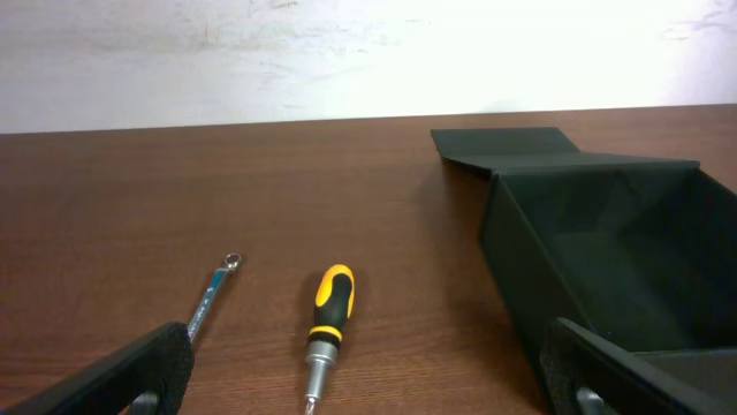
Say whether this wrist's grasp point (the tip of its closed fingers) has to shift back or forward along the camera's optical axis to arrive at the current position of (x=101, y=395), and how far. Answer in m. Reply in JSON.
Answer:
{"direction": "back", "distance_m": 0.030}

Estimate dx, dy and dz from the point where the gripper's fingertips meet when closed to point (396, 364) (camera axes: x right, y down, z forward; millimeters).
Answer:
(22, 82, 182)

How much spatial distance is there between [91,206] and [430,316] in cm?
39.5

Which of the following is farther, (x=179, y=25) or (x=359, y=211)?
(x=179, y=25)

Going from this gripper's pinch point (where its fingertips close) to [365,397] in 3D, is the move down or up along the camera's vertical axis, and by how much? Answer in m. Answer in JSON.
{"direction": "down", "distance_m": 0.097}

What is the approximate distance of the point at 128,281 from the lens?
0.337 m

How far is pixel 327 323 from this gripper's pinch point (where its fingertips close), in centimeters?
19.0

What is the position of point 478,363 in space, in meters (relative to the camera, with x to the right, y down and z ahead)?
(0.082, 0.116, 0.279)

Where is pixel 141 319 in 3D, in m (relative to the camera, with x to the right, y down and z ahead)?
(-0.188, 0.092, 0.305)

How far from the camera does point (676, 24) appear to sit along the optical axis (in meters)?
0.574

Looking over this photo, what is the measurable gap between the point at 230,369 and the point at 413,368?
0.441 ft

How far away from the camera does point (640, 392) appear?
0.203 feet

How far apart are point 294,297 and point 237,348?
0.061 m

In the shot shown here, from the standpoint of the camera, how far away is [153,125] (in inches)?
22.64

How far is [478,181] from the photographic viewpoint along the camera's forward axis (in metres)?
0.470

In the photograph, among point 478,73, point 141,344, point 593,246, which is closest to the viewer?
point 141,344

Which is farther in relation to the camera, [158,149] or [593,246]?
[158,149]

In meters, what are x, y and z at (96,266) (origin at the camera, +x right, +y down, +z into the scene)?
(-0.258, 0.055, 0.350)

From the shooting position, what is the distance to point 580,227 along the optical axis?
375mm

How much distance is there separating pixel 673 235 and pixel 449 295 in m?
0.240

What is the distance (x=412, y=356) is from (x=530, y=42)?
1.666ft

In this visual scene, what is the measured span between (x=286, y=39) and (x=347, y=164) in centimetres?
20.1

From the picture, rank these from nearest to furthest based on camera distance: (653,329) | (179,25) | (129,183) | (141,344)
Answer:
1. (141,344)
2. (653,329)
3. (129,183)
4. (179,25)

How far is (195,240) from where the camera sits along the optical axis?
1.247 feet

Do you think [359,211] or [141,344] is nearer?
[141,344]

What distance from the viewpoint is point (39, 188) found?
17.71 inches

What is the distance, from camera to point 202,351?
28.4cm
